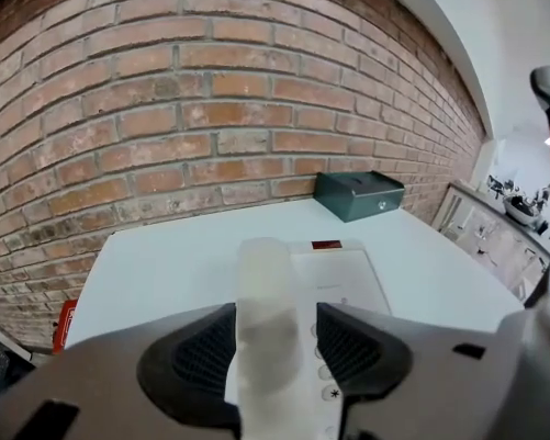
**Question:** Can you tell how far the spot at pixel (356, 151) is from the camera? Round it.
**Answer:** 18 inches

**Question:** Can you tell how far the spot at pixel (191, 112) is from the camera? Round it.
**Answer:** 11 inches

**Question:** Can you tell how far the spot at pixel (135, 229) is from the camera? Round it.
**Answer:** 13 inches

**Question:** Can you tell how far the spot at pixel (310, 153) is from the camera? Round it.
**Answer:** 16 inches

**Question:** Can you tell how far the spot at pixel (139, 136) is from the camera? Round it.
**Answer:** 10 inches

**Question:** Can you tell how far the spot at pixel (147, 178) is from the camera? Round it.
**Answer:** 12 inches

